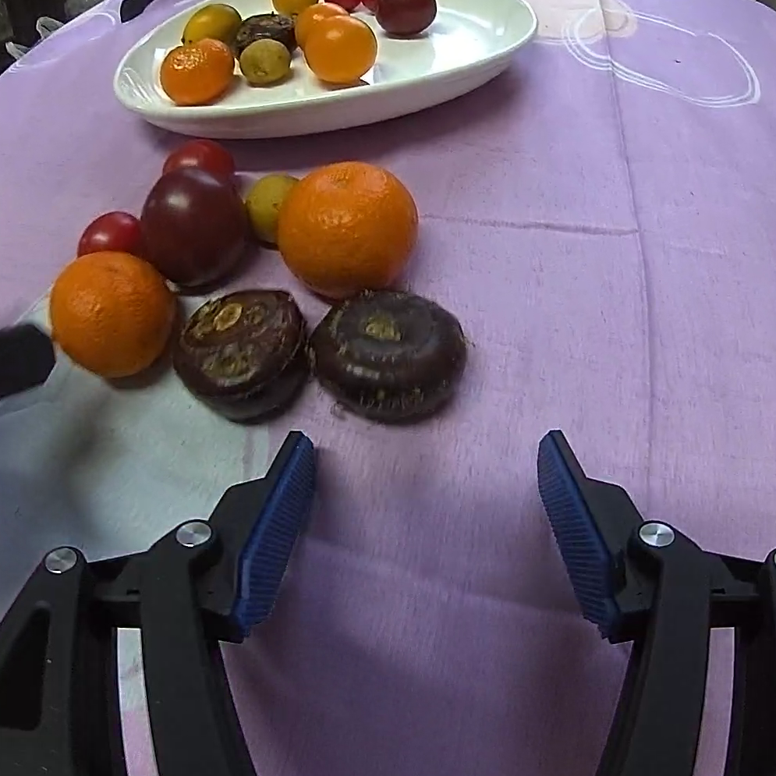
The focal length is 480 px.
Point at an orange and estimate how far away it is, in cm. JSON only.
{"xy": [349, 218], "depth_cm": 13.6}
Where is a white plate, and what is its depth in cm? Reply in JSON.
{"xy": [483, 22], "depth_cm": 27.6}
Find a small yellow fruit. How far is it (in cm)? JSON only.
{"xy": [267, 197], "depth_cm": 16.2}
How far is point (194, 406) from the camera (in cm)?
13.6
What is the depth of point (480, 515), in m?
0.118
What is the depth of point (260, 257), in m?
0.169
